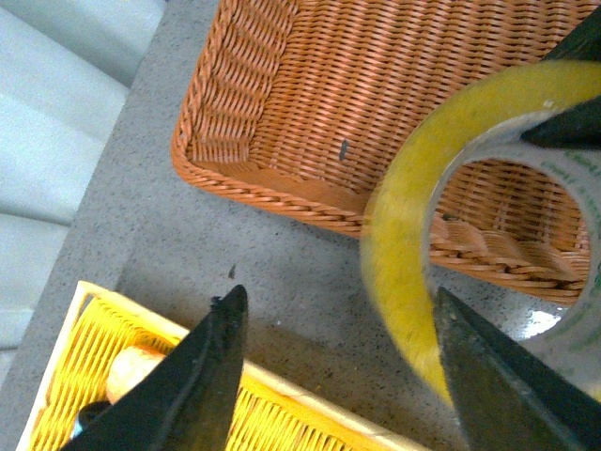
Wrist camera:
[request] Name the horizontal side of the gripper, as seen in the picture, where the basket at [278, 415] is.
[reply] left
[request] In this image, should the gripper shift left or right to narrow the gap between itself and the tape at [479, 124]?
[reply] right
[request] Down or up in the picture: which way must the tape at [479, 124] go to end up at the basket at [278, 415]?
[reply] down
[request] Is 6.5 cm forward too far, in the sense that the gripper's fingertips would go past the tape at [479, 124]?
[reply] Yes
